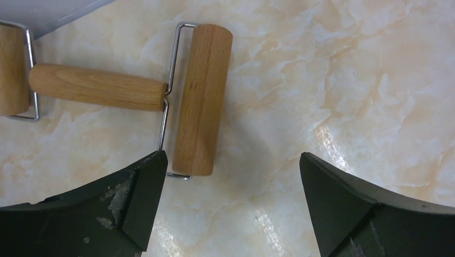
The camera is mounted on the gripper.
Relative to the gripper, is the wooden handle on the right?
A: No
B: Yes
A: No
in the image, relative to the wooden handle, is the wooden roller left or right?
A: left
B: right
B: right
